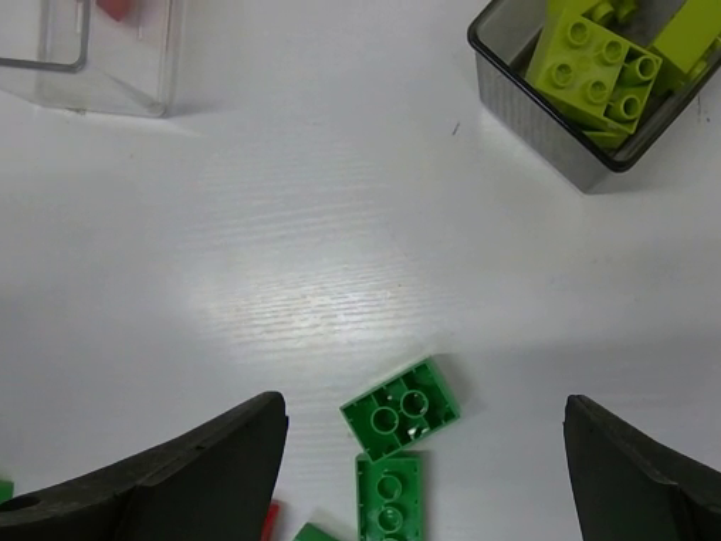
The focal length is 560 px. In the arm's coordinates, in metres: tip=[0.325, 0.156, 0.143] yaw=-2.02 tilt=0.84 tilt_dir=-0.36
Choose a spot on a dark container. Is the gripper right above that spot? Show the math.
Dark container: at (545, 121)
Where the gripper would land: (460, 366)
Gap right in the image ~ 0.036 m
Gap up in the image ~ 0.101 m
Image right, in the arm's axes = (cos(yaw), sin(yaw)) = (cos(-2.02), sin(-2.02)) = (-0.434, -0.901)
Image up, in the arm's axes = (-sin(yaw), cos(yaw)) = (0.901, -0.434)
Move = gap right * image right + gap up * image up = 0.036 * (-0.434, -0.901) + 0.101 * (0.901, -0.434) = (0.075, -0.076) m
New position = tip + move = (0.325, 0.156) + (0.075, -0.076) = (0.400, 0.080) m
Distance to move = sqrt(0.075**2 + (-0.076)**2) = 0.107 m
Lined up (within 0.02 m)? 0.107 >= 0.02, so no
